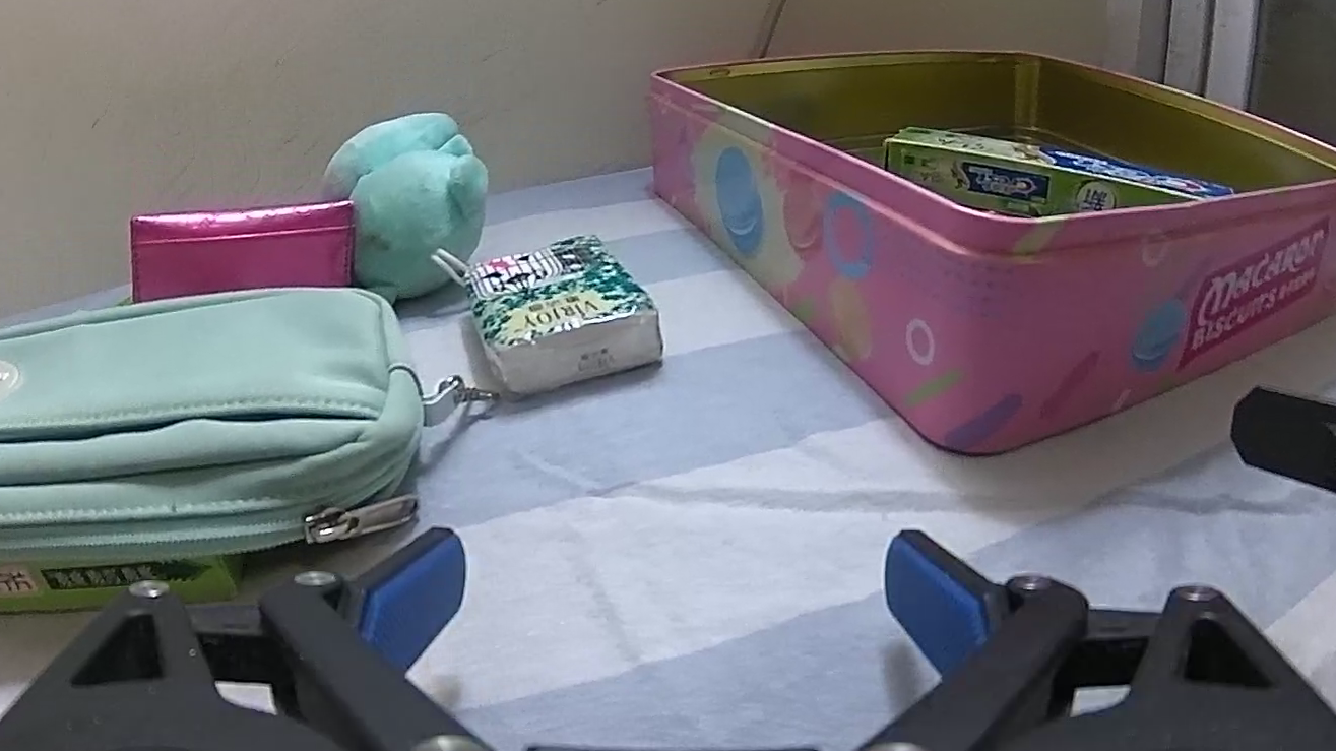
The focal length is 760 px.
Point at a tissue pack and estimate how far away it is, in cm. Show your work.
Position in the image: (568, 325)
Opposite edges: (479, 334), (645, 291)
Apparent size = √((645 − 479)² + (334 − 291)²) = 171 px
True size ≈ 5.7 cm
Depth = focal length × true size ÷ apparent size = 760 × 5.7 ÷ 171 = 25.3 cm
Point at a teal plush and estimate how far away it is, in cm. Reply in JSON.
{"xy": [410, 198], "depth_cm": 29.3}
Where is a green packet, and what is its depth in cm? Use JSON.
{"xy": [80, 586], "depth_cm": 15.8}
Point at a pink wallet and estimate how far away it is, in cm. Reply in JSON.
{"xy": [243, 249], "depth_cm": 26.6}
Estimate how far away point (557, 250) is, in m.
0.292
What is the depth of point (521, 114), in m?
0.444
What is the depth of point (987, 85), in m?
0.485
